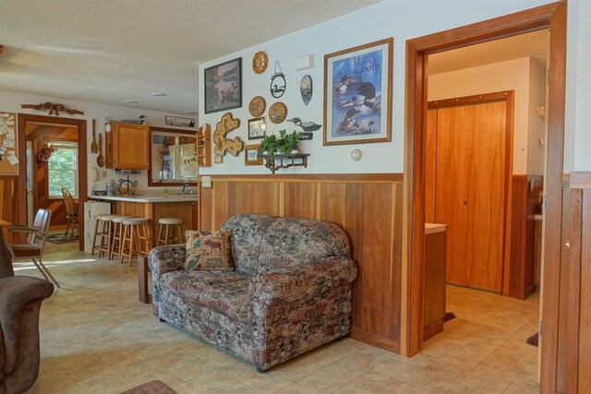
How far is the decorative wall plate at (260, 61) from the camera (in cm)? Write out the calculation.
Edge pixels: (260, 50), (260, 74)
Real span ≈ 22.0 cm
Span in the image = 74 − 50 = 24 px
Focal length ≈ 400 px
Depth = focal length × real span / span in the image = 400 × 22.0 / 24 = 366.7 cm
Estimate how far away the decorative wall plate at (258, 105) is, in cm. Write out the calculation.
Edge pixels: (257, 95), (257, 117)
Real span ≈ 20.6 cm
Span in the image = 117 − 95 = 22 px
Depth = focal length × real span / span in the image = 400 × 20.6 / 22 = 374.5 cm
